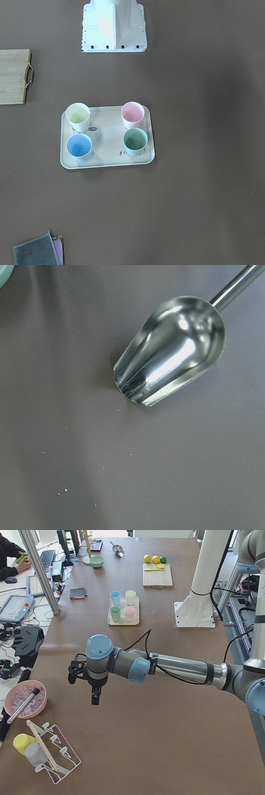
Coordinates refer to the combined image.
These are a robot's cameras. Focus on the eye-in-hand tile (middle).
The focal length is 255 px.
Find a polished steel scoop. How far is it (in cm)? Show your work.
Location: (170, 348)
Edge pixels: (163, 303), (222, 351)
Span in the image = √((222 - 163)² + (351 - 303)²) = 76 px
True span ≈ 9.4 cm
Distance = focal length × true span / span in the image = 255 × 9.4 / 76 = 31.5 cm
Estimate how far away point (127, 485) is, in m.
0.348
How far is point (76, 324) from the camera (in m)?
0.349
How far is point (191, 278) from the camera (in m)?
0.344
